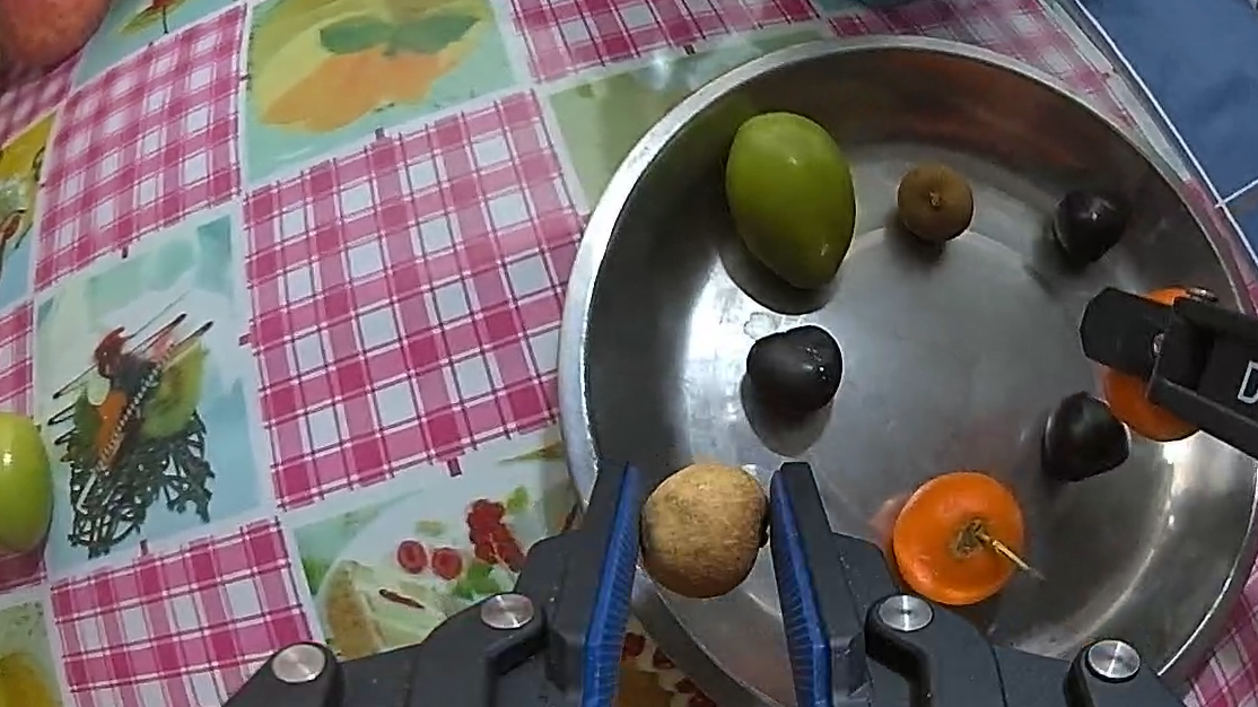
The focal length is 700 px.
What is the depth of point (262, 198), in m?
0.22
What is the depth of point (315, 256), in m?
0.21
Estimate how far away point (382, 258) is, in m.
0.22
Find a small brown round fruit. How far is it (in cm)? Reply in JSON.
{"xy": [702, 527], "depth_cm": 11.0}
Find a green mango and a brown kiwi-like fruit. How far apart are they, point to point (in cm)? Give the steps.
Green mango: pixel (789, 198), depth ~ 19.7 cm
Brown kiwi-like fruit: pixel (934, 203), depth ~ 21.2 cm
Offset in the image plane ~ 4.9 cm
Depth offset = 21.2 - 19.7 = 1.5 cm
Distance = sqrt(offset in the image plane**2 + depth offset**2) = sqrt(4.9**2 + 1.5**2) = 5.1 cm
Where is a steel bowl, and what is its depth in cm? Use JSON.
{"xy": [1205, 565], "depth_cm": 16.3}
